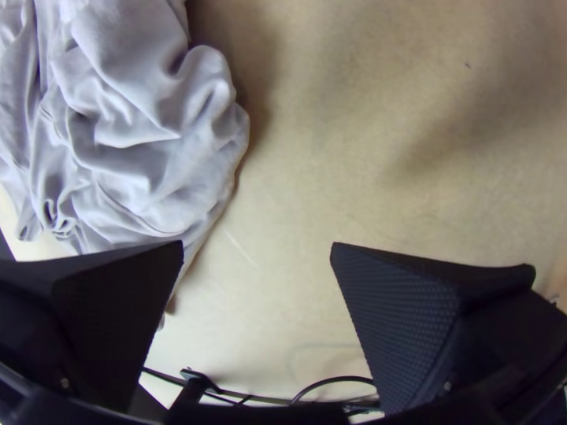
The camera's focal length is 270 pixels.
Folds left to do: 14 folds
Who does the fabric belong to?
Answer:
I can't tell from the photo.
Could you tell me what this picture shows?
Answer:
A crumpled pale grey cloth lies on a light beige surface, with two black gripper fingers and some dark cables at the bottom of the view.
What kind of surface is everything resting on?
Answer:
A plain, light beige surface
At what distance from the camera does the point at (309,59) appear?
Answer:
Looking through the camera, the point at (309,59) is about 11.2 cm away.
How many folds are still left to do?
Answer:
14 folds
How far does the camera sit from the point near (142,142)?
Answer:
The range from the camera to the point near (142,142) is 12.5 cm.
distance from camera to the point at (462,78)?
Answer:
The distance from the camera to the point at (462,78) is 9.6 cm.
